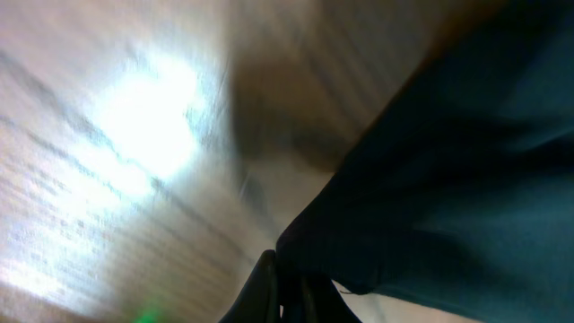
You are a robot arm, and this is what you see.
### Does point column 129, row 283 or point column 437, row 26 sit farther from the camera? Format: JSON
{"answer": "point column 129, row 283"}

### Which is at less depth: point column 90, row 124 or point column 188, row 233? Format: JSON
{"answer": "point column 90, row 124"}

### depth of point column 323, row 114
Give it in inches. Format: JSON
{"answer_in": 4.7}

### Can you tell how far point column 153, row 76 is from the camera (inches)? Format: JSON
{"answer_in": 4.2}

### Point column 234, row 73 — depth (inches)? Format: JSON
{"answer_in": 4.3}

### How far would I have to move to get from point column 188, row 233 to point column 153, row 76 in a straight line (inches)? Format: JSON
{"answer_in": 2.8}

